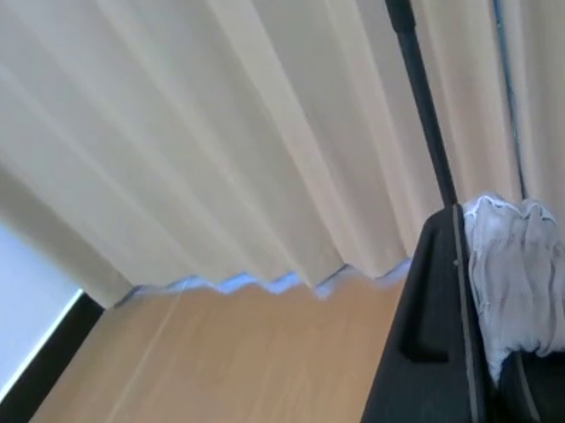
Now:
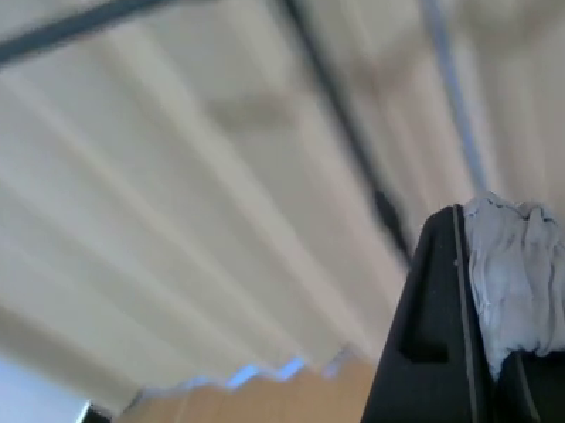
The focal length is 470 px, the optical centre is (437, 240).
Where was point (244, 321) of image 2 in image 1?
[241, 209]
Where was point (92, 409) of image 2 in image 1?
[86, 296]
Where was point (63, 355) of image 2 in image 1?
[58, 232]
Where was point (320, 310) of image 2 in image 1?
[322, 207]
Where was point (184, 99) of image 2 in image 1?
out of view
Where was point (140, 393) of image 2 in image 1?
[134, 289]
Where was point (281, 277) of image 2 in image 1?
[283, 158]
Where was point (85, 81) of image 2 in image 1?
out of view
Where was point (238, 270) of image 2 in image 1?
[238, 139]
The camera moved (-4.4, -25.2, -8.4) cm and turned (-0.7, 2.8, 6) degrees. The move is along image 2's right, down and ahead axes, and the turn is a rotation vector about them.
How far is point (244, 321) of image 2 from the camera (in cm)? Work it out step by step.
Match in image 1: (241, 209)
Lens distortion: small
With the camera's turn undone = (241, 209) rotated by (0.7, -2.8, -6) degrees = (211, 225)
Parallax in y = 225 − 321 = -96 px
Pixels from centre = 225 − 240 = -15 px
Depth = (focal length × move down − pixels from centre × move ahead) ÷ parallax = (470 × (-25.2) − (-15) × (-8.4)) ÷ (-96) = (-11844 − 126) ÷ (-96) = -11970 ÷ (-96) = 124.7 cm
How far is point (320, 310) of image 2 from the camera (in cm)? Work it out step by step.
Match in image 1: (322, 207)
Lens distortion: small
With the camera's turn undone = (322, 207) rotated by (0.7, -2.8, -6) degrees = (294, 214)
Parallax in y = 214 − 310 = -96 px
Pixels from centre = 214 − 240 = -26 px
Depth = (focal length × move down − pixels from centre × move ahead) ÷ parallax = (470 × (-25.2) − (-26) × (-8.4)) ÷ (-96) = (-11844 − 218.4) ÷ (-96) = -12062.4 ÷ (-96) = 125.6 cm
